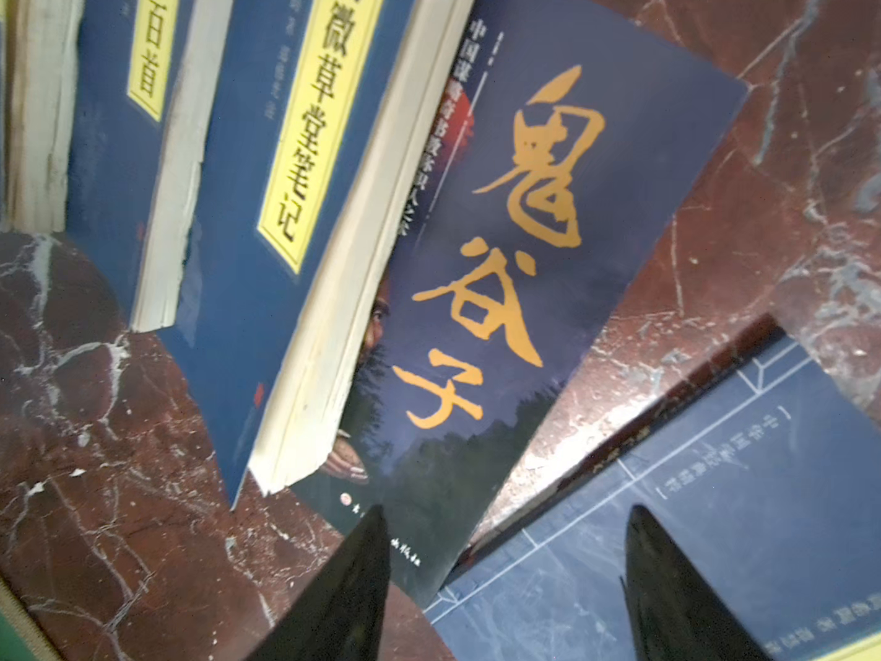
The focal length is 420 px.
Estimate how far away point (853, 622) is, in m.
0.133
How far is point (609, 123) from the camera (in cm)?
12.0
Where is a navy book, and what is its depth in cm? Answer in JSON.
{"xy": [585, 118], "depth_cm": 12.1}
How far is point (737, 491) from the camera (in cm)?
13.7
